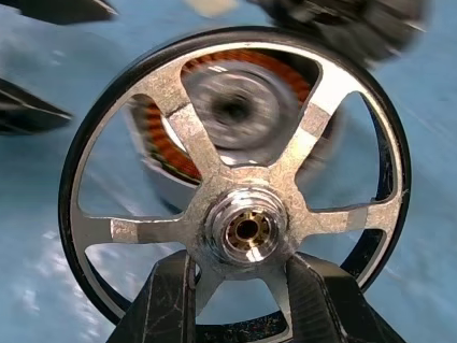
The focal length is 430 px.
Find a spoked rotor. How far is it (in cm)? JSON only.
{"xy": [248, 218], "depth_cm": 9.2}
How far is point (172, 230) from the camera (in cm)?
9.7
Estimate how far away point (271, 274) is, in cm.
9.8
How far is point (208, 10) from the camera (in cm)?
25.0
